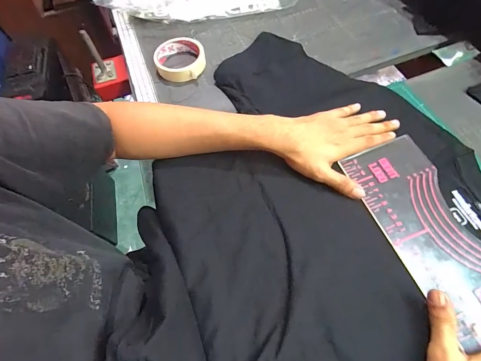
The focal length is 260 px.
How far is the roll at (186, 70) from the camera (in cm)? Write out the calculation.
Edges: (153, 60), (206, 60)
True size ~ 9.6 cm
Size in the image = 206 - 153 = 53 px
Distance from the camera = focal length * true size / size in the image = 260 * 9.6 / 53 = 47.1 cm
